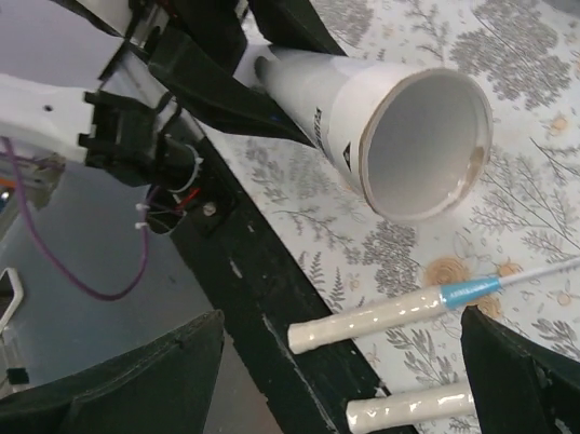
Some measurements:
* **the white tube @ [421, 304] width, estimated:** 2.4 centimetres
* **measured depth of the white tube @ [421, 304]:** 36.8 centimetres
